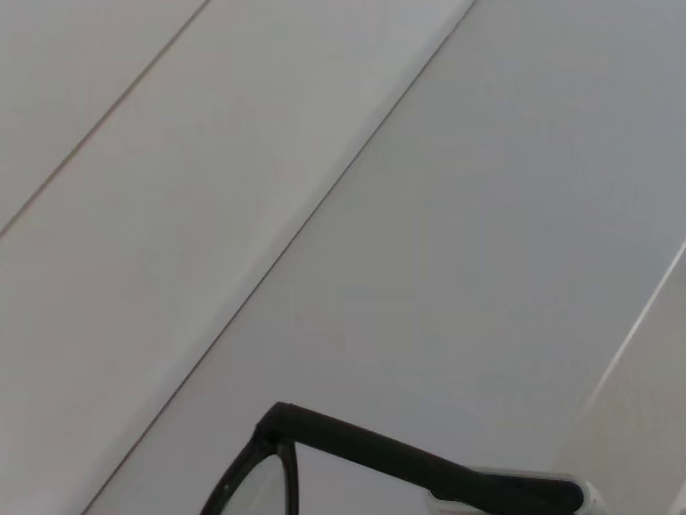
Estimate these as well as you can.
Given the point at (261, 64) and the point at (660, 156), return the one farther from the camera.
the point at (660, 156)

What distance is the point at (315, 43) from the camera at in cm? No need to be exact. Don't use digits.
sixty-eight centimetres

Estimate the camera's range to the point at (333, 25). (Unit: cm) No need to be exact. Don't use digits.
sixty-nine centimetres

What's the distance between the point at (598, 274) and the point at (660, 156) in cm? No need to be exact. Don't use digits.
seventeen centimetres

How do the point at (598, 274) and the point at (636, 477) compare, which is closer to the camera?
the point at (598, 274)

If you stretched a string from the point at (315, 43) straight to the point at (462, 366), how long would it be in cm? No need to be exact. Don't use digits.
thirty-seven centimetres

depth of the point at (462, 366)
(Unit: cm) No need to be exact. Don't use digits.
seventy-eight centimetres

